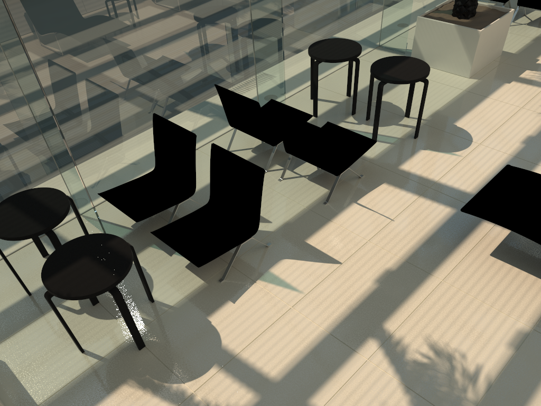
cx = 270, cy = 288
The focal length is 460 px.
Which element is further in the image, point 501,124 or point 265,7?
point 501,124

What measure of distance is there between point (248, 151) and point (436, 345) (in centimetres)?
342

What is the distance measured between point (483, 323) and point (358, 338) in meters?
1.06

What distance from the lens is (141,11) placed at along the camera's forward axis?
14.8 feet

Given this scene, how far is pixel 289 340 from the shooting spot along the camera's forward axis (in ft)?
12.6

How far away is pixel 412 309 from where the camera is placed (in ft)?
13.1

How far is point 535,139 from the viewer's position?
18.4ft

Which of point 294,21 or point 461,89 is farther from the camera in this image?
point 461,89

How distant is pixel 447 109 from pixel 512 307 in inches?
136

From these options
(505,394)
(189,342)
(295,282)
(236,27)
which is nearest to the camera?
(505,394)

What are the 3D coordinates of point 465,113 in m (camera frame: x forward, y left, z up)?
(6.10, -2.59, 2.32)

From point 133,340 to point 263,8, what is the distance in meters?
4.08

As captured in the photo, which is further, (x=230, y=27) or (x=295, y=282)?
(x=230, y=27)

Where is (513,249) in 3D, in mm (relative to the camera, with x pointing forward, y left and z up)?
(4398, -2323, 377)

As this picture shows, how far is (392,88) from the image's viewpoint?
668cm

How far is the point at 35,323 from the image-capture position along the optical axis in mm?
4140

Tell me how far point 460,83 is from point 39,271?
241 inches

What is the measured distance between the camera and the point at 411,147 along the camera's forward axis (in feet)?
18.5

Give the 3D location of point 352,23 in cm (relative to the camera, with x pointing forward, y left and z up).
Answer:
(689, -122, 397)

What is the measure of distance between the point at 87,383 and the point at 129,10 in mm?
3514

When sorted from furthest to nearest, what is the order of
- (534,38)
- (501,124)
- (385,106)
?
(534,38)
(385,106)
(501,124)

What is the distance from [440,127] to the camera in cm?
590

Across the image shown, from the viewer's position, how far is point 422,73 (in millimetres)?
5260
